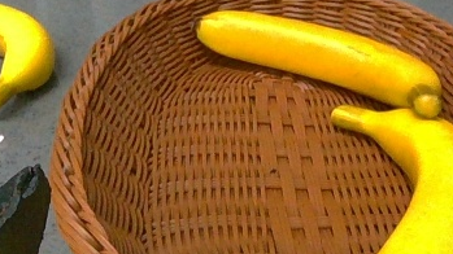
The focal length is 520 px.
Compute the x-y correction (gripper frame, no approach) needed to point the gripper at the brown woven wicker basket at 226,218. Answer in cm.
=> Move 0.7 centimetres right and 14.9 centimetres down.
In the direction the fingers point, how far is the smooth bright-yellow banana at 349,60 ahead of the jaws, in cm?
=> Estimated 23.9 centimetres.
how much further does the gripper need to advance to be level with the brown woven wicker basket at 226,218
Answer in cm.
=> About 12.7 centimetres.
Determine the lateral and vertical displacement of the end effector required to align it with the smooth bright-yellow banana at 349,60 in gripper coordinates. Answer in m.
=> Shift 0.097 metres right and 0.113 metres down.
